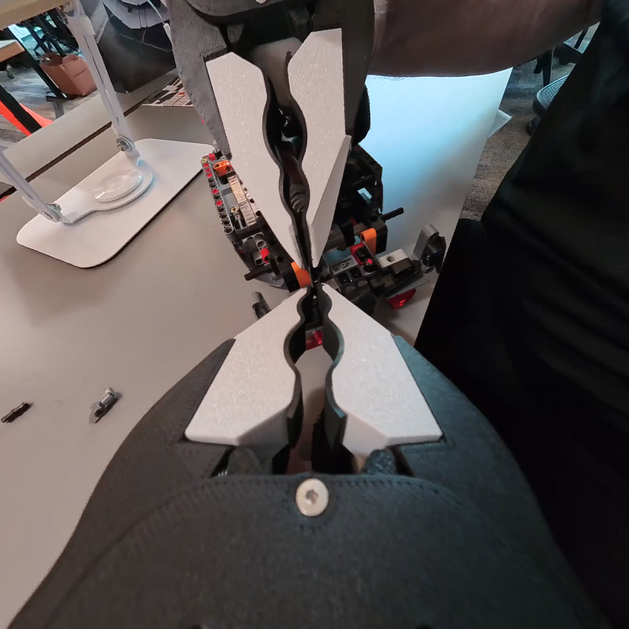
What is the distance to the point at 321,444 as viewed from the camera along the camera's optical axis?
15.5cm

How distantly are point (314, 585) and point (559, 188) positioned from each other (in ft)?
0.830

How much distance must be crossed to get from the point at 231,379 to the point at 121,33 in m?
0.756

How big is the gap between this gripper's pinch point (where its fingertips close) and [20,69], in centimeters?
661.1

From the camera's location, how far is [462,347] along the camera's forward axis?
24.8 centimetres

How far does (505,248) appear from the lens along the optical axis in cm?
22.5

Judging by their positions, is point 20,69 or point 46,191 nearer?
point 46,191

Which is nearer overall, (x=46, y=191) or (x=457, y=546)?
(x=457, y=546)

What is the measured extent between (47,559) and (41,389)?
11.6 cm

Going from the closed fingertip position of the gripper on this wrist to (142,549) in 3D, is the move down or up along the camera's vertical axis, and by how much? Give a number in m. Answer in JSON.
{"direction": "down", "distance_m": 0.054}

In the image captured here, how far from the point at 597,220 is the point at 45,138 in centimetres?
77.3

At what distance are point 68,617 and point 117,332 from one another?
229mm

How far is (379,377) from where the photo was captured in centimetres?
7.9

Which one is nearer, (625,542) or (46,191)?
(625,542)

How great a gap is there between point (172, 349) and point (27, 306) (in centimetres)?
17.7

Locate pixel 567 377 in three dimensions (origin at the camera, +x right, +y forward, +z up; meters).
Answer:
(0.177, 0.185, -0.044)

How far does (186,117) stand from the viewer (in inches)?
16.93

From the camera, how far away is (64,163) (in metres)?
0.409

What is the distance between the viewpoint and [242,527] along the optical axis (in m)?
0.045

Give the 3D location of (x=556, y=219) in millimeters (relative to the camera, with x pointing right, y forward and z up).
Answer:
(166, 181, 65)

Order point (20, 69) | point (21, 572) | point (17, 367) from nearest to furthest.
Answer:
point (21, 572) < point (17, 367) < point (20, 69)

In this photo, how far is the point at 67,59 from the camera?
2.858m

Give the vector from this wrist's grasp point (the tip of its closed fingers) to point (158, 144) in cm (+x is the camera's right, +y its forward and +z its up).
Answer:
(-22.8, 23.5, 23.4)

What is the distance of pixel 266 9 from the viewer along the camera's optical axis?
0.112 m

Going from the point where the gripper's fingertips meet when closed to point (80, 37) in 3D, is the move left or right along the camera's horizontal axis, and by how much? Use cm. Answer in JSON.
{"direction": "left", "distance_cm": 23.4}

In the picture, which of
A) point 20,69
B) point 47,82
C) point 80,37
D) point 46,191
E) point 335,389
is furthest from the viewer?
point 20,69

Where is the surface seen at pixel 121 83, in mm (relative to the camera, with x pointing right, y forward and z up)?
(-383, 523, 459)
